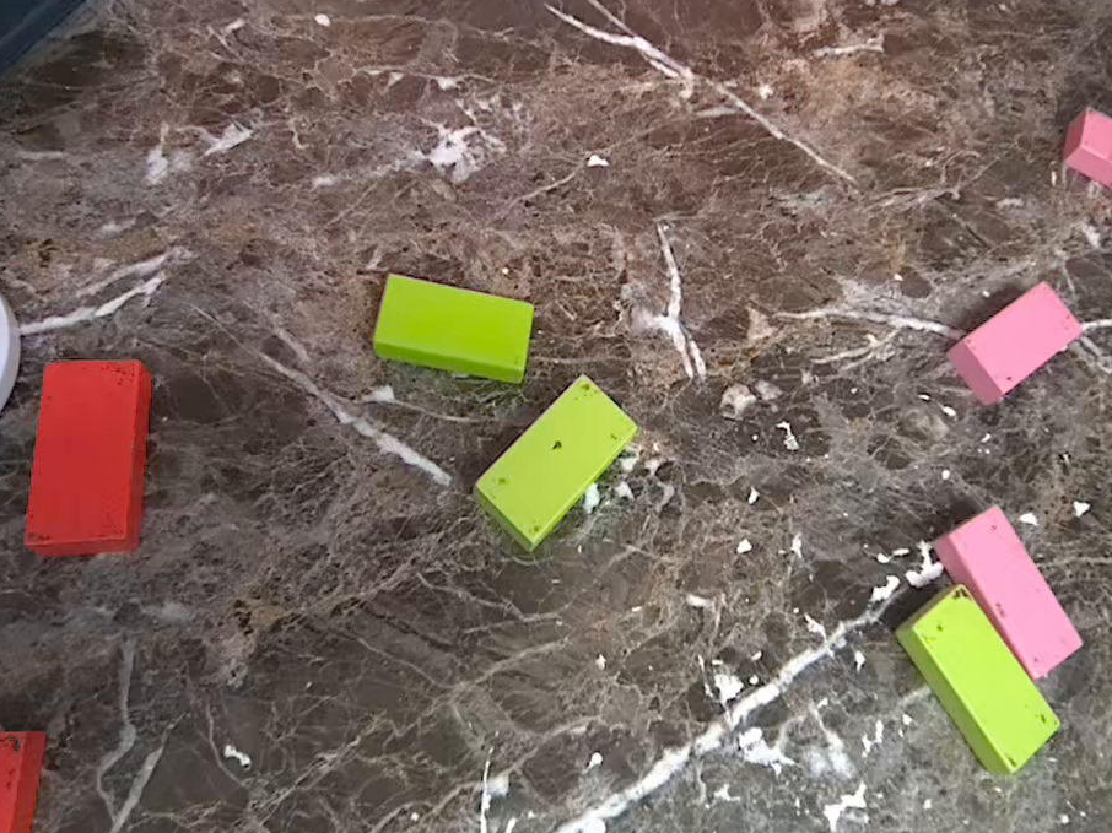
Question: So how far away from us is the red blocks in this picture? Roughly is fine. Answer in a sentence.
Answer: The z-distance from the camera to the red blocks is 0.27 m.

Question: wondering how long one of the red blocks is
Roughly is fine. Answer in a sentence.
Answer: The overall length of one of the red blocks works out to 0.06 m.

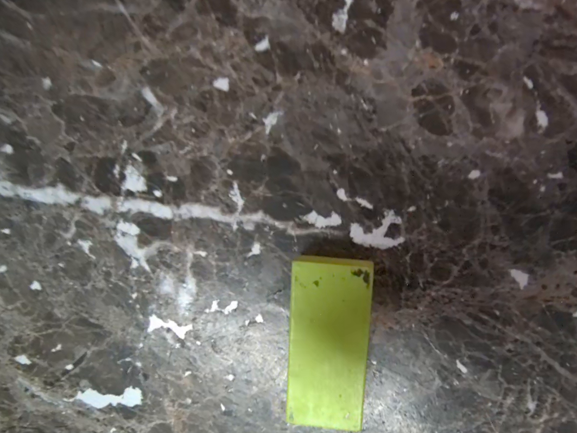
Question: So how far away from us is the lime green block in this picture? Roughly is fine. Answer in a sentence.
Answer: The z-distance from the camera to the lime green block is 0.13 m.

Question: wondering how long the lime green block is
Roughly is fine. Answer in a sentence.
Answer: The overall length of the lime green block works out to 0.06 m.

